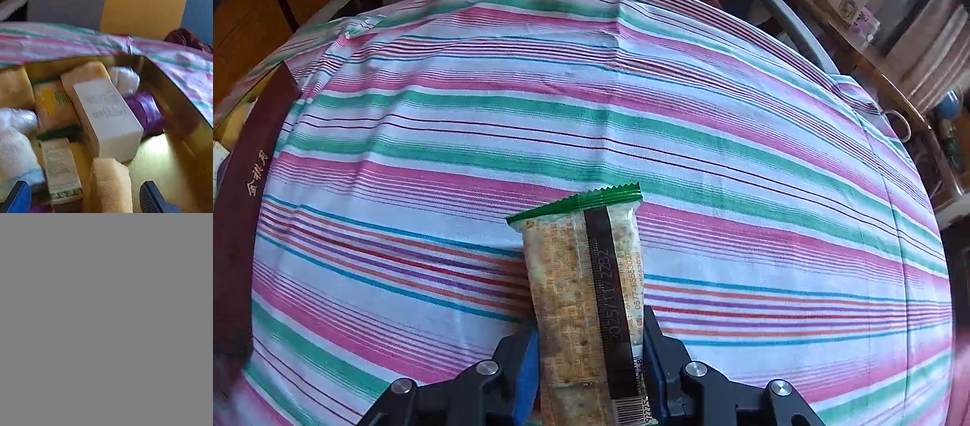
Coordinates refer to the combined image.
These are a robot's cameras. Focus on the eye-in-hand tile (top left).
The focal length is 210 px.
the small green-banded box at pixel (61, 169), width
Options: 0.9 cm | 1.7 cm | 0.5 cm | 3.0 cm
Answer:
3.0 cm
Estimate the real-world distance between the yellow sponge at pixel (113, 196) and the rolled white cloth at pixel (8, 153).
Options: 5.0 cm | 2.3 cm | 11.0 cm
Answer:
11.0 cm
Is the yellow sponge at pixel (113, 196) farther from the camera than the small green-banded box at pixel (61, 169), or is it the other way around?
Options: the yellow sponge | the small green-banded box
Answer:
the small green-banded box
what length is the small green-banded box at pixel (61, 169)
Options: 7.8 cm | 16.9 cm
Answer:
7.8 cm
